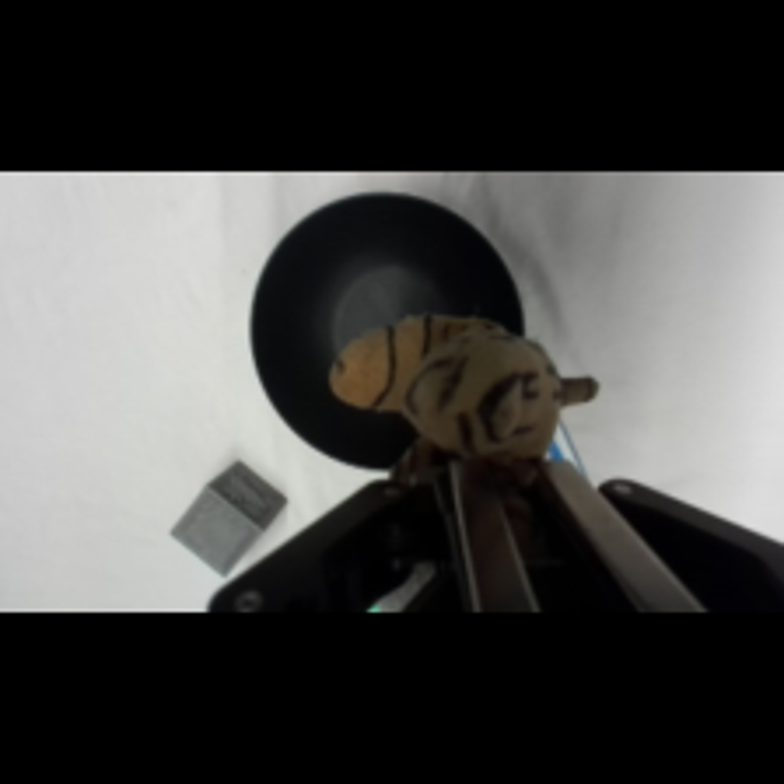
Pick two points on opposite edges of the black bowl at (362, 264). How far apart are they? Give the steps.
Physical size ≈ 16.7 cm
Edges: (282, 412), (462, 221)
Size in the image = √((462 − 282)² + (412 − 221)²) = 262 px
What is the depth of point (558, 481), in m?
0.105
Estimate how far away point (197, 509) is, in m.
0.321
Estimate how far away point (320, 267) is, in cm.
29.7
